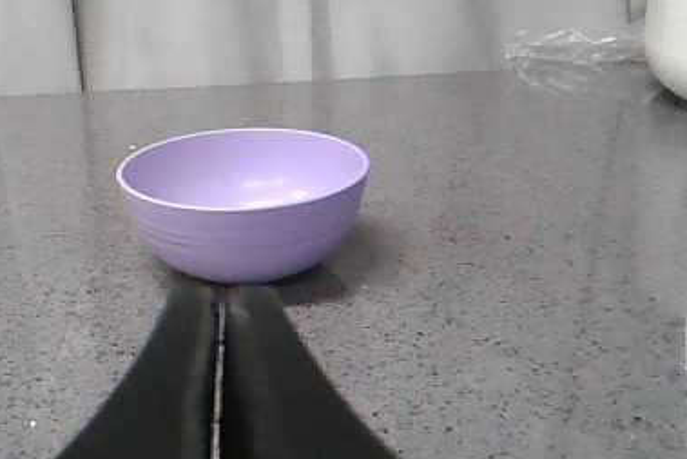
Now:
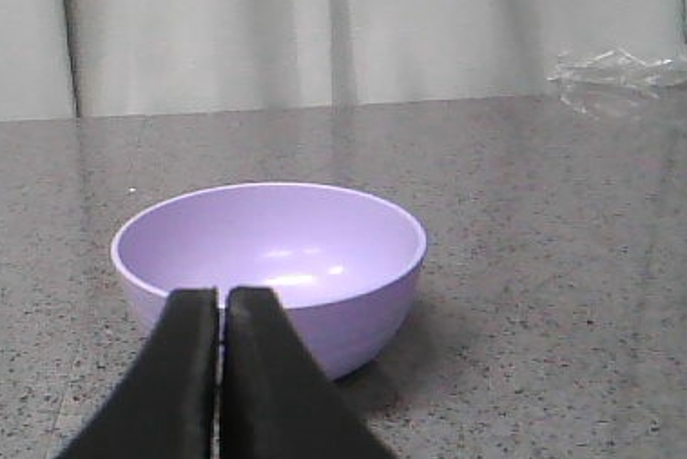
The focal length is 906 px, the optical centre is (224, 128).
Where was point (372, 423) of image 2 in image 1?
[323, 304]
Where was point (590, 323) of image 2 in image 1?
[507, 238]
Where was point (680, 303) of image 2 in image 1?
[584, 224]
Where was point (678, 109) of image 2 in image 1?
[621, 82]
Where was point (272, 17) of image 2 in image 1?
[258, 1]
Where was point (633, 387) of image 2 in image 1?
[532, 279]
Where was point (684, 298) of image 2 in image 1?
[588, 220]
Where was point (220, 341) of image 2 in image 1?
on the gripper
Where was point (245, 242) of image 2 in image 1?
[225, 175]
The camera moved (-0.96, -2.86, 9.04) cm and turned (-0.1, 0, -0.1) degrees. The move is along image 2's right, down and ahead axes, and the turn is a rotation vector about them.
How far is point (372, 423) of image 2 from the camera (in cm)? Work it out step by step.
In image 1: (323, 304)
Lens distortion: small
With the camera's turn undone = (323, 304) rotated by (0.1, 0, 0.1) degrees = (323, 303)
Shift in y = 303 - 423 = -120 px
Pixels from centre = 303 - 128 = 175 px
Depth = (focal length × move down - pixels from centre × move ahead) / shift = (906 × (-2.86) - 175 × 9.04) / (-120) = (-2591.16 - 1582) / (-120) = -4173.16 / (-120) = 34.8 cm
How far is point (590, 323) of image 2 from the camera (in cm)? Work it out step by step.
In image 1: (507, 238)
Lens distortion: small
With the camera's turn undone = (507, 238) rotated by (0.1, 0, 0.1) degrees = (507, 237)
Shift in y = 237 - 323 = -86 px
Pixels from centre = 237 - 128 = 109 px
Depth = (focal length × move down - pixels from centre × move ahead) / shift = (906 × (-2.86) - 109 × 9.04) / (-86) = (-2591.16 - 985.36) / (-86) = -3576.52 / (-86) = 41.6 cm
